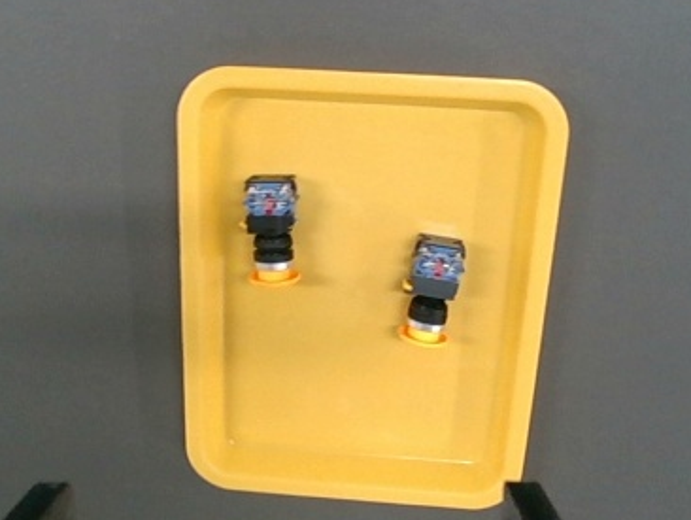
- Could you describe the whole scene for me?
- A yellow tray with rounded corners sits on a plain dark grey surface. Inside it lie two similar small parts, each with a blue and black body, a black neck and a yellow-orange end. Dark gripper tips show at the bottom edge of the view.
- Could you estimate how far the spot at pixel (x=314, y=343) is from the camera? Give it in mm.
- 575 mm
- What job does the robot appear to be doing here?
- Probably picking or placing small parts.
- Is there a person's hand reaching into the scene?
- No, no hand is visible.
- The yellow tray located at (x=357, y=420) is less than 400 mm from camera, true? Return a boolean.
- false
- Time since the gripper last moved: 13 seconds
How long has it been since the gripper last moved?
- It has been 13 seconds since the gripper last moved.
